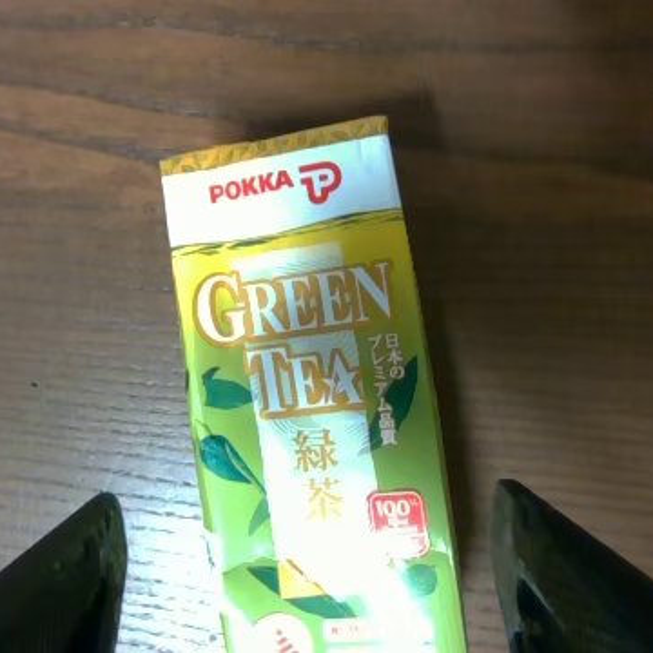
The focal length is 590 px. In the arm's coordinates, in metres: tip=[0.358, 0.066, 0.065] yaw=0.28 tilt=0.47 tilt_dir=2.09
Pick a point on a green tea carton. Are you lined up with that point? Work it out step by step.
Green tea carton: pixel (311, 389)
Going straight down, the gripper lands at: (314, 485)
Offset right in the image ≈ -0.001 m
Offset up in the image ≈ 0.021 m
Image right, in the arm's axes = (cos(yaw), sin(yaw)) = (cos(0.28), sin(0.28)) = (0.961, 0.276)
Image up, in the arm's axes = (-sin(yaw), cos(yaw)) = (-0.276, 0.961)
Move = offset right × image right + offset up × image up = -0.001 × (0.961, 0.276) + 0.021 × (-0.276, 0.961) = (-0.007, 0.020) m
New position = tip + move = (0.358, 0.066) + (-0.007, 0.020) = (0.351, 0.086) m
Distance to move = √((-0.007)² + 0.020²) = 0.021 m
Lined up (within 0.02 m)? 0.021 ≥ 0.02, so no
